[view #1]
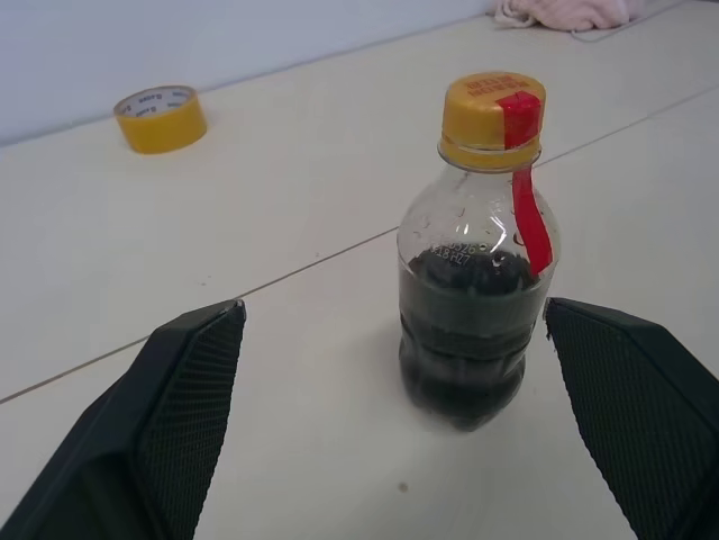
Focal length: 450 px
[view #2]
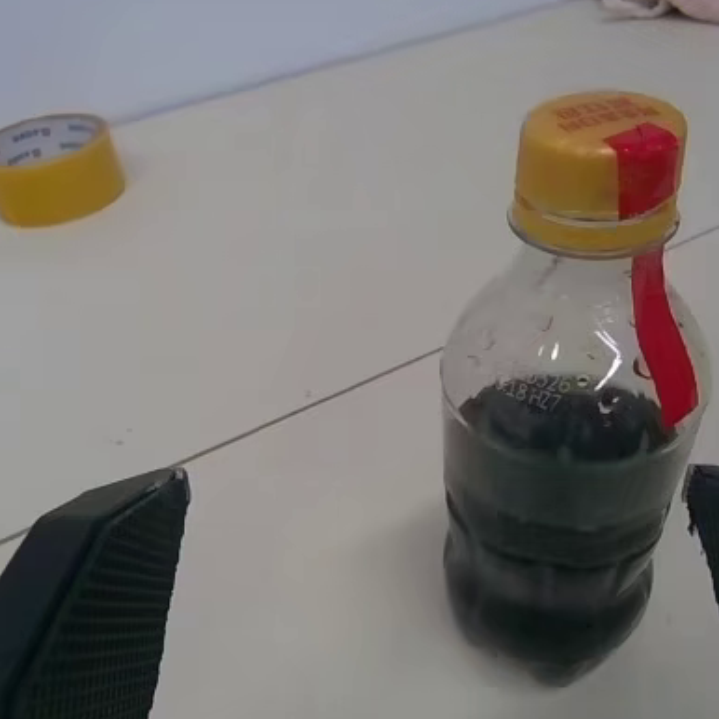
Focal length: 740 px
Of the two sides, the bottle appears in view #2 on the right.
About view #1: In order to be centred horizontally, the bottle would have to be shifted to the left.
